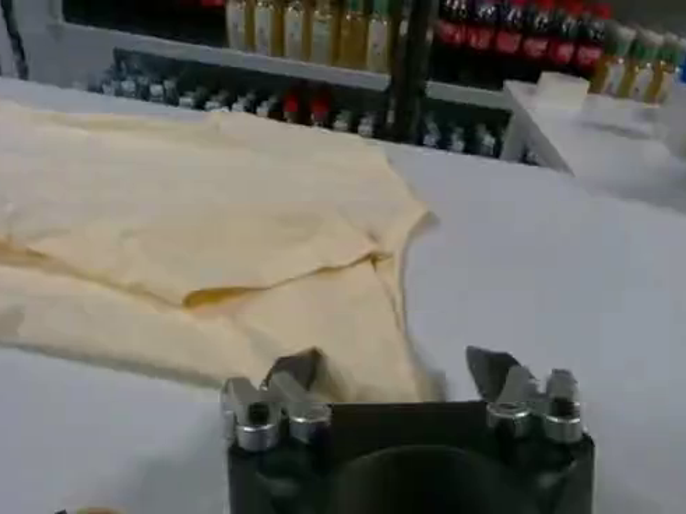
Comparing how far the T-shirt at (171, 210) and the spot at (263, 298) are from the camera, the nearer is the spot at (263, 298).
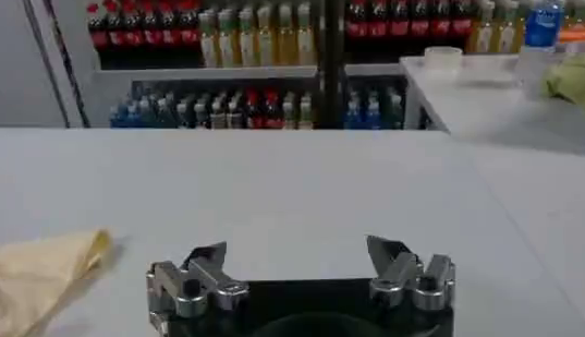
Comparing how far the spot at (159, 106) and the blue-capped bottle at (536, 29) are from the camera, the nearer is the blue-capped bottle at (536, 29).
